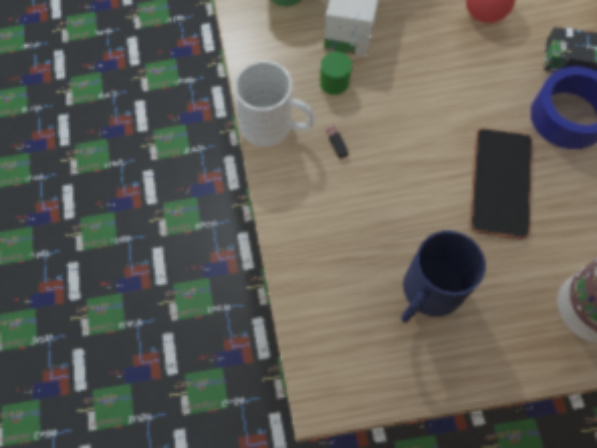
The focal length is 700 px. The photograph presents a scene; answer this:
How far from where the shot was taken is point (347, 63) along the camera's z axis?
0.979 m

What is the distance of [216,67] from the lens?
196.8 cm

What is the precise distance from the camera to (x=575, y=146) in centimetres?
98.0

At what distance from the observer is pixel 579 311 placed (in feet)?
2.822

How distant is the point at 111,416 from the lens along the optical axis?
1635 mm

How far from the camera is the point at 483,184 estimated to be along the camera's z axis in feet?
3.153
